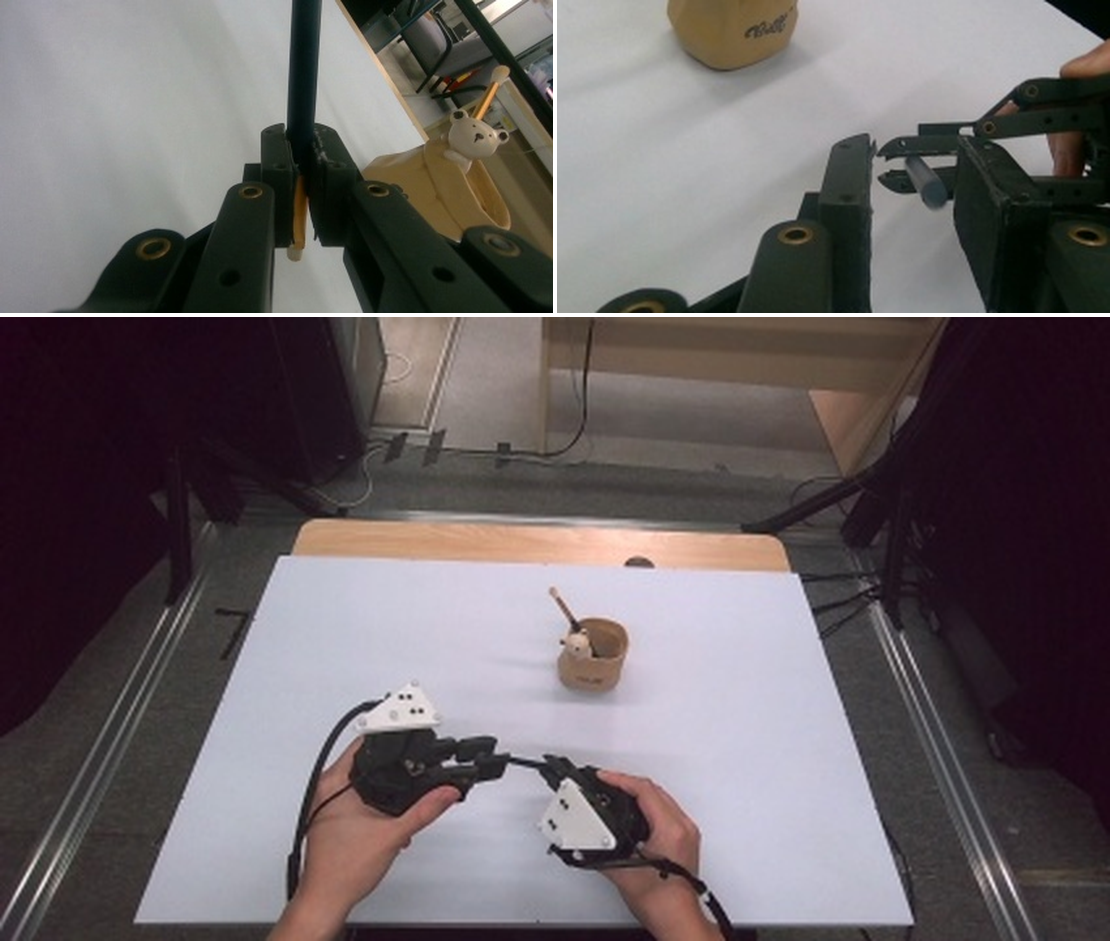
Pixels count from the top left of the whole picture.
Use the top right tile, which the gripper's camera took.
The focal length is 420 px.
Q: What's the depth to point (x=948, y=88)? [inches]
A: Maybe 13.3 inches.
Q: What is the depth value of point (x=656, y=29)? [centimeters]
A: I'd say 30.0 centimeters.
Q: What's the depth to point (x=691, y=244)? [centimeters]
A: 21.8 centimeters from the camera.
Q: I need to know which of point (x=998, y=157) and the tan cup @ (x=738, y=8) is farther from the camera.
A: The tan cup @ (x=738, y=8) is the more distant one.
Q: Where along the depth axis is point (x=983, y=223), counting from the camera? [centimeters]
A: 8.3 centimeters or so.
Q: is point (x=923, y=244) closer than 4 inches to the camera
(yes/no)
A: no
